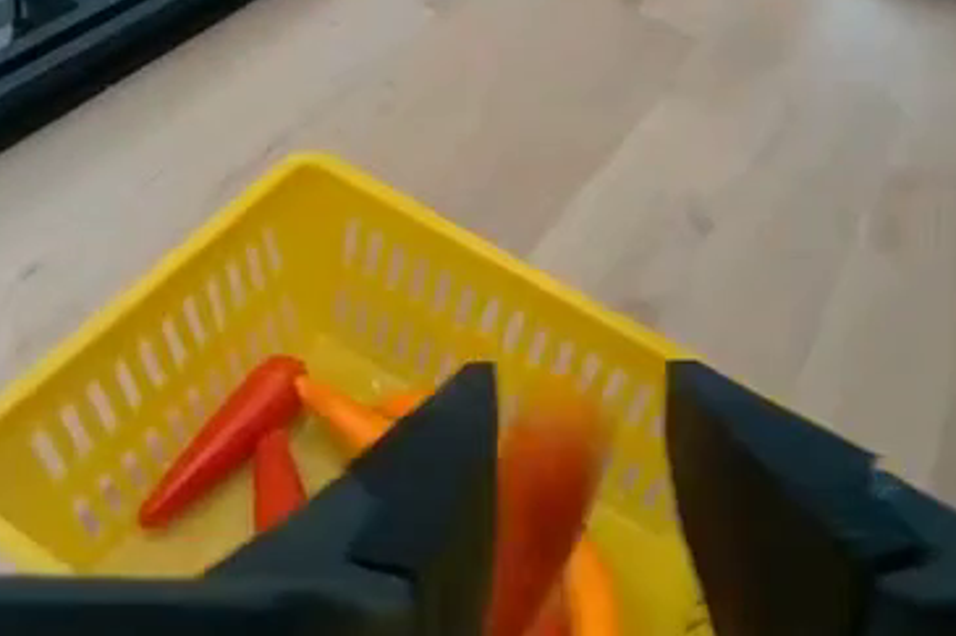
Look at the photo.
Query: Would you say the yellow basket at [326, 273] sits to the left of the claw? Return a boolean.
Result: True
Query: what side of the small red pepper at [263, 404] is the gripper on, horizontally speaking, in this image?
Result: Right.
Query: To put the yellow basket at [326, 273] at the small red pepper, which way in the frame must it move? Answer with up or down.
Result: Down.
